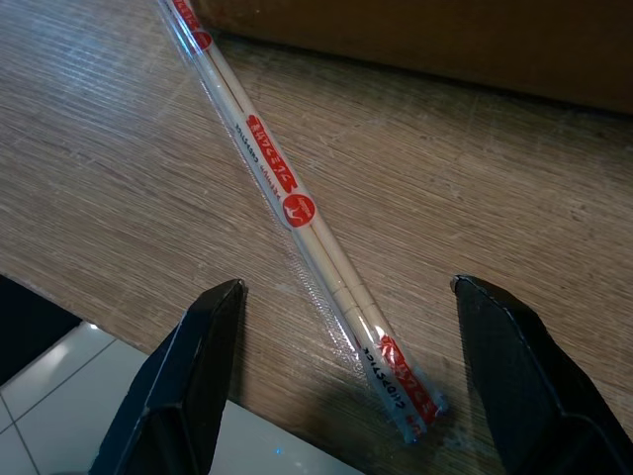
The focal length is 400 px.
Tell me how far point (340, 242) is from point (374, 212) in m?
0.015

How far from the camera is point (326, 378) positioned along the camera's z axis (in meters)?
0.101

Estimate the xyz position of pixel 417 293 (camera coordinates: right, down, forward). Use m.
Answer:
(0.028, 0.016, 0.109)

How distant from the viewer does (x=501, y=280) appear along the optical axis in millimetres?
108

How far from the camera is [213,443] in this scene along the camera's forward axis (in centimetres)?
7.9

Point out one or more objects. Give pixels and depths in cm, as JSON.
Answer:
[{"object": "chopsticks", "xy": [297, 208], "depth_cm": 12.1}]

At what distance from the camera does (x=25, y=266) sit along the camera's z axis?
4.87 inches

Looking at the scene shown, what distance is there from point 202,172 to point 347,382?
81 mm

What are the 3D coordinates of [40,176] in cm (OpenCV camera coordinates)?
(-9.6, -2.0, 13.8)

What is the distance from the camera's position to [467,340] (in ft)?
0.321

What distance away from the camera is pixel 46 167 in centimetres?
14.0

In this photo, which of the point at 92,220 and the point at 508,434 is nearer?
the point at 508,434

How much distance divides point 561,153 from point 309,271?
8.7cm

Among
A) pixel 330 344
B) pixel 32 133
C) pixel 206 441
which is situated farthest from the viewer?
pixel 32 133

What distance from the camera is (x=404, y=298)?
0.109 m

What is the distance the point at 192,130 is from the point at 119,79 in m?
0.043

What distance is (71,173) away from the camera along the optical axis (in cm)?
13.8

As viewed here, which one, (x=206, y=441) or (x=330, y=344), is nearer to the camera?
(x=206, y=441)
